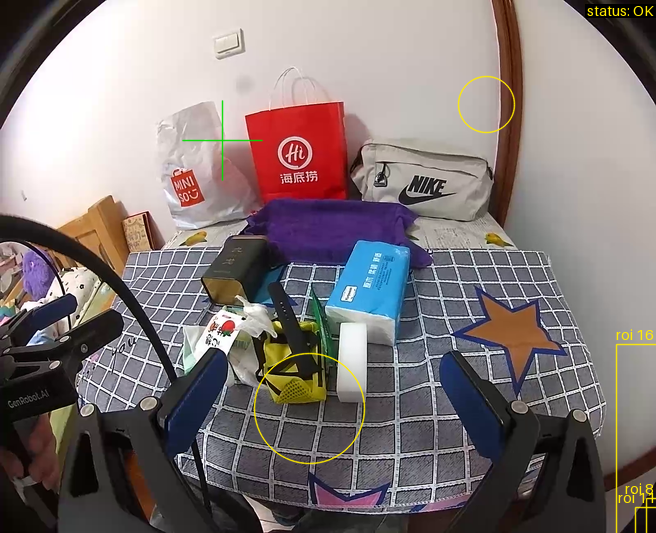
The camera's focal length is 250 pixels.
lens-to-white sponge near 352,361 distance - 24.9 cm
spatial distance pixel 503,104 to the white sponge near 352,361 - 81.8 cm
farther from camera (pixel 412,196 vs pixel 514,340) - Pixel 412,196
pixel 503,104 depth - 48.9 cm
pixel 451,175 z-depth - 53.0 cm
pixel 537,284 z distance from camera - 37.1 cm
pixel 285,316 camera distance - 30.4 cm
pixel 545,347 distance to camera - 26.4 cm
